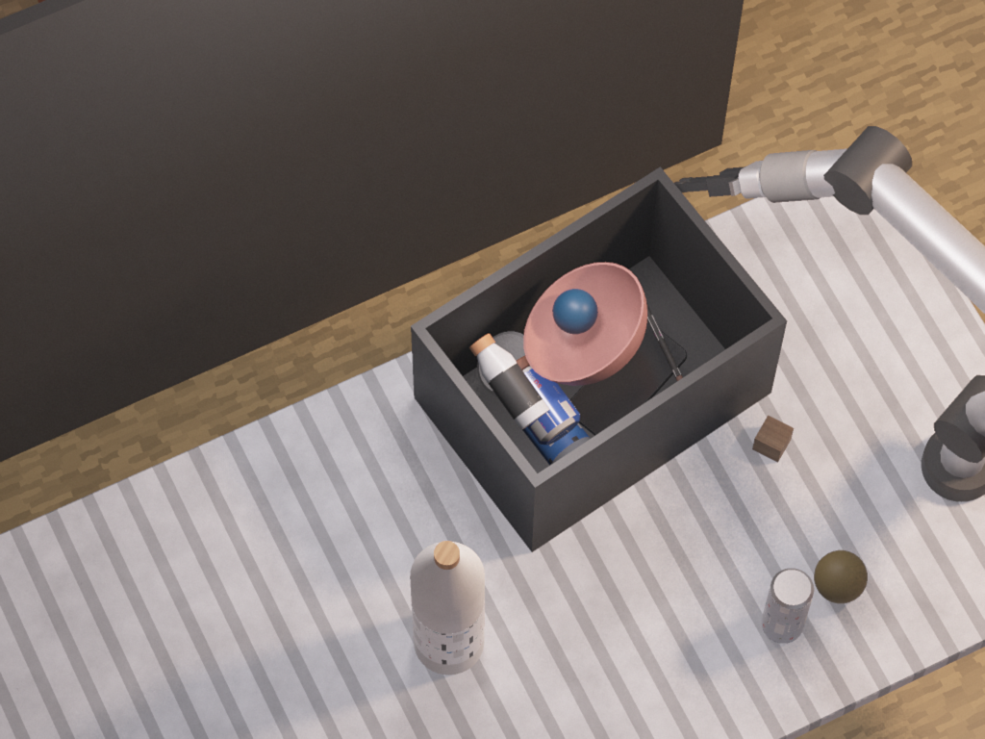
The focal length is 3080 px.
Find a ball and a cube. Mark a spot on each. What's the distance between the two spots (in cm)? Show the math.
Ball: at (841, 576), depth ~ 379.1 cm
Cube: at (772, 439), depth ~ 389.5 cm
Offset across the image ~ 18.3 cm
Depth offset = 389.5 - 379.1 = 10.4 cm
Straight-line distance = sqrt(offset across the image**2 + depth offset**2) = sqrt(18.3**2 + 10.4**2) = 21.0 cm
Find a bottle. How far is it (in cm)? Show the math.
Position in the image: (447, 607)
Edges: (412, 608), (484, 608)
Apparent size = 484 - 412 = 72 px
Actual size ~ 8.5 cm
Depth = focal length * actual size / apparent size = 3080 * 8.5 / 72 = 363.6 cm
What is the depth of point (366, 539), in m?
3.877
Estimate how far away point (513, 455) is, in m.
3.687
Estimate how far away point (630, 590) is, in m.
3.851
